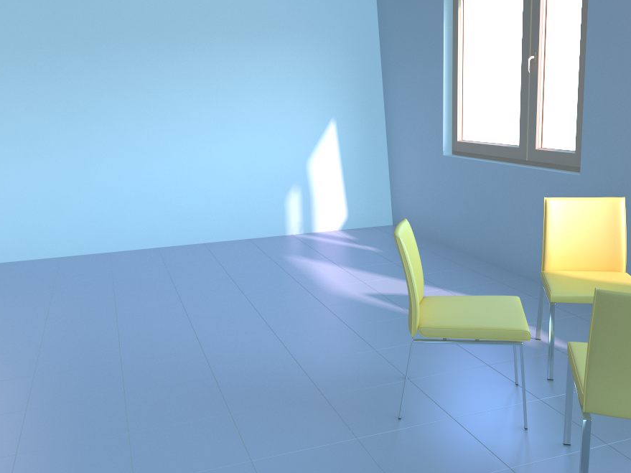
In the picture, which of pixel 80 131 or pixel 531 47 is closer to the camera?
pixel 531 47

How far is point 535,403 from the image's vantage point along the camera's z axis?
2506mm

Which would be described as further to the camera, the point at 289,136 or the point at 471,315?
the point at 289,136

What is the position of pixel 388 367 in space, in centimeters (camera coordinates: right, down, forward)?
(33, 59, 287)

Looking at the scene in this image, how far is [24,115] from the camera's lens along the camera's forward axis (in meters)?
4.88

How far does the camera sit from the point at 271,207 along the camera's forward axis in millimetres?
5563

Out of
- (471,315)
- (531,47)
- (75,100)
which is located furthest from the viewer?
(75,100)

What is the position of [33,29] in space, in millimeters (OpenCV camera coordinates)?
(-2177, -1596, 4846)

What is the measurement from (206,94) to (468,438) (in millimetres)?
3857

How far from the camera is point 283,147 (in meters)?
5.53

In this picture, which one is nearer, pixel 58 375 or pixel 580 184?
pixel 58 375

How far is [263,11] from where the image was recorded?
541cm

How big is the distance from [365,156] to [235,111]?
4.12ft

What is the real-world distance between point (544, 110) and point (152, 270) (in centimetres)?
288

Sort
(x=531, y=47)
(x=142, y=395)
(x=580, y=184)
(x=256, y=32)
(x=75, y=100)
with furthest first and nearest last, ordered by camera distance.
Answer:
(x=256, y=32) → (x=75, y=100) → (x=531, y=47) → (x=580, y=184) → (x=142, y=395)

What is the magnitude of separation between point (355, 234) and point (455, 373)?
2.87m

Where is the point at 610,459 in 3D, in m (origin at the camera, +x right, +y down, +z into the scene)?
(0.97, 0.73, 2.12)

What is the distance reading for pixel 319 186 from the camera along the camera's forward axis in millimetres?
5658

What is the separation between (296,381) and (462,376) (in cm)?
71

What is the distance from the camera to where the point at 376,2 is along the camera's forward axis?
5.72 meters

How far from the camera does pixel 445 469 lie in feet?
6.87

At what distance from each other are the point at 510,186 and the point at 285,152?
2.10 m

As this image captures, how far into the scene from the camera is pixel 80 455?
2.24m
